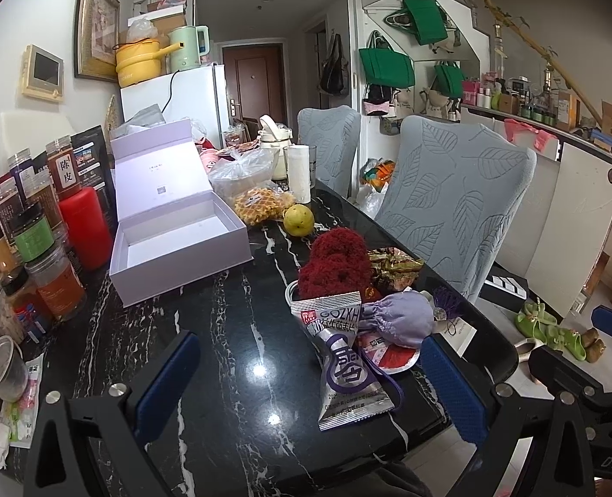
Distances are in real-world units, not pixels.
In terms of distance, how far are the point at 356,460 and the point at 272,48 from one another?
4.46 m

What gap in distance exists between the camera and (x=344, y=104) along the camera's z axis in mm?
2072

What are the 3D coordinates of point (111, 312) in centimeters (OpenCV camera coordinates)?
(-29.2, 9.3, 31.2)

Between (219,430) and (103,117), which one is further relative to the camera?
(103,117)

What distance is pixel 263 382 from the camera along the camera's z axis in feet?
0.76

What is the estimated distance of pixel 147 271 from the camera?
0.33 metres

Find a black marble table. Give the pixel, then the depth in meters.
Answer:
(222, 330), 0.291 meters

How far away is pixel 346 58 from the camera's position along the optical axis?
1815 millimetres

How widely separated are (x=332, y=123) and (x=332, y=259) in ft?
2.62

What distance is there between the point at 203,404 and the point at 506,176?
63.3 centimetres

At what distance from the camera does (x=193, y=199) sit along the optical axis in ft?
1.73

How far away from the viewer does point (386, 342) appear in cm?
25.5

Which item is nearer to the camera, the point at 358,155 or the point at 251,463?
the point at 251,463

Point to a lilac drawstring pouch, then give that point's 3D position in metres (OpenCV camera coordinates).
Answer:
(394, 322), at (0.086, 0.072, 0.241)

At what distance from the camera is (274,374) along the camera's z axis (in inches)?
9.45

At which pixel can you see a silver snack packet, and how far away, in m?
(347, 364), 0.198 m

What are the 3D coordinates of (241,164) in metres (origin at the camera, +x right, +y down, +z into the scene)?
(-0.140, -0.186, 0.552)

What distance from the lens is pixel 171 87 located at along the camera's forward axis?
0.92 meters

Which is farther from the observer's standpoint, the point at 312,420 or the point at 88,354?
the point at 88,354

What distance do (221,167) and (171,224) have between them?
0.543 ft

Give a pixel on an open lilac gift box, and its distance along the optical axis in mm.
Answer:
[174, 240], 482 mm
